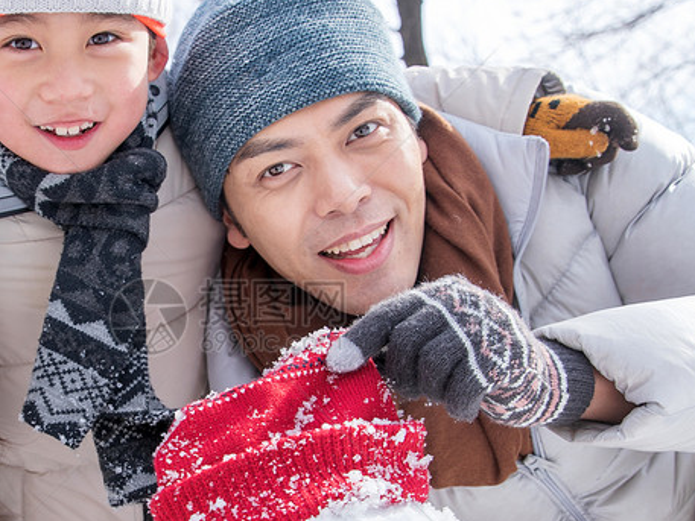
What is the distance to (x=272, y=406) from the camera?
1.17 m

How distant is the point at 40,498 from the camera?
1.91 metres

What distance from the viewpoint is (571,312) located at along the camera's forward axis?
199 centimetres

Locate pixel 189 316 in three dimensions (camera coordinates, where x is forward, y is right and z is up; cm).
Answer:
(201, -39, -14)

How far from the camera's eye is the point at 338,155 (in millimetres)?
1815

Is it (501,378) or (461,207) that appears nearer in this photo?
(501,378)

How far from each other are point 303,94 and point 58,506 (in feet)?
3.66

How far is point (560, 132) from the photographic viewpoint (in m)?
2.00

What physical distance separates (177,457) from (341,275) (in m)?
0.76

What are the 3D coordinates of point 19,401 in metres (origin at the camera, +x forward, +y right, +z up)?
(1.90, -0.78, -0.34)

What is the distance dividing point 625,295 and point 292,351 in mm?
992

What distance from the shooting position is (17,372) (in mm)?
1893

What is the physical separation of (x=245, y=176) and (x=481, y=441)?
2.44 ft

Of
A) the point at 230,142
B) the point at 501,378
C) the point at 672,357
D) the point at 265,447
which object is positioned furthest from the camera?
the point at 230,142

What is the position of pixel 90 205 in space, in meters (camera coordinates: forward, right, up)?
(1.75, -0.55, 0.12)

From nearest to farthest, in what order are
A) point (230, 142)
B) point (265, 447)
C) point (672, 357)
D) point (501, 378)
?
point (265, 447) → point (501, 378) → point (672, 357) → point (230, 142)

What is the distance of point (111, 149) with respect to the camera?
1.80 meters

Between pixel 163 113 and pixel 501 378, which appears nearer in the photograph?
pixel 501 378

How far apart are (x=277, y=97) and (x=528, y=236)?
65 centimetres

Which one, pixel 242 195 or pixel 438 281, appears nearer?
pixel 438 281

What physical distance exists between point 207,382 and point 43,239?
0.54 meters

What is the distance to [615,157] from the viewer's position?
1977 millimetres

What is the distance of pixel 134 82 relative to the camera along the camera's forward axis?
5.88 ft
